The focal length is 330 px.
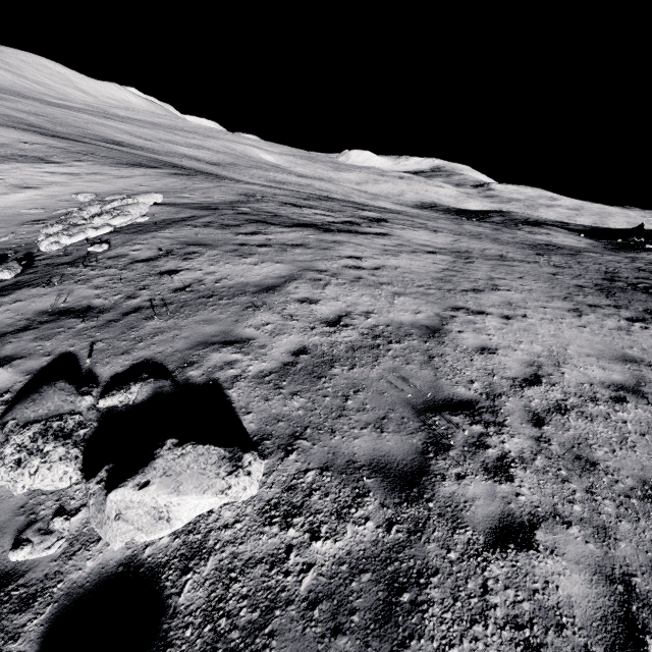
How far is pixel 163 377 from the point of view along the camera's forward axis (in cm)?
521

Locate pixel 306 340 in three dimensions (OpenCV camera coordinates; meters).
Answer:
(-0.40, 0.30, 6.57)

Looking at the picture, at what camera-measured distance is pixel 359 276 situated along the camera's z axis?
9.72m

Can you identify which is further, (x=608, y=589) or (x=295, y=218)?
(x=295, y=218)

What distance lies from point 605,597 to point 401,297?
21.5 ft

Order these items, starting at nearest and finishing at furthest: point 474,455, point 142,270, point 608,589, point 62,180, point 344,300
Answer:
1. point 608,589
2. point 474,455
3. point 344,300
4. point 142,270
5. point 62,180

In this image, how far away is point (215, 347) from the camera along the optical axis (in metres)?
6.06

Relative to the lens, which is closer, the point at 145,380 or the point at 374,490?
the point at 374,490

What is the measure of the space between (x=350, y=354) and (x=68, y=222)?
42.4 feet

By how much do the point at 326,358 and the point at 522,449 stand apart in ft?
11.1

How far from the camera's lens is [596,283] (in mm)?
14328

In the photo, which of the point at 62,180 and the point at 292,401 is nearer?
the point at 292,401

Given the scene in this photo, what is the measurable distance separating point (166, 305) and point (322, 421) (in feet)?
16.8

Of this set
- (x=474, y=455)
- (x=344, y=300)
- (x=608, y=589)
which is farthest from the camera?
(x=344, y=300)

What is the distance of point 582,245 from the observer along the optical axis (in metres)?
35.6

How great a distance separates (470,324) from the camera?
791 centimetres

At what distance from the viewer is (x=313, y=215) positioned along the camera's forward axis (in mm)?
17312

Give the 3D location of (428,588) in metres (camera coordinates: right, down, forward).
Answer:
(0.93, 2.40, 2.98)

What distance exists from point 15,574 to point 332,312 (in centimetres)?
612

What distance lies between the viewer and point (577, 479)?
4.30 meters

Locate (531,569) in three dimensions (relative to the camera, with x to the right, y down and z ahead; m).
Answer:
(2.01, 2.39, 3.20)

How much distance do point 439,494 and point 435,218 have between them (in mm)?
29026

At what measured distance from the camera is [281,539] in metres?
3.38
